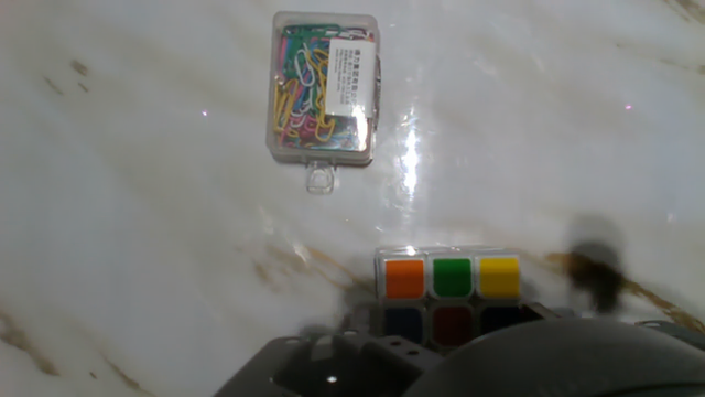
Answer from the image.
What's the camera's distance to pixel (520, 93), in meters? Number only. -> 0.253
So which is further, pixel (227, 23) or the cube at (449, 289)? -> pixel (227, 23)
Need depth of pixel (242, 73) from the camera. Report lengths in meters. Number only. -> 0.259
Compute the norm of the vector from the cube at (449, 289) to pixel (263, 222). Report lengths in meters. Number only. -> 0.114
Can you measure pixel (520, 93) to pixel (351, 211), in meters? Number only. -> 0.104
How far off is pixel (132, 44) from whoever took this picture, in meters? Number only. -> 0.262
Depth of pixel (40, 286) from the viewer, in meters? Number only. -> 0.259
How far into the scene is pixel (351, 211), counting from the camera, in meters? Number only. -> 0.254
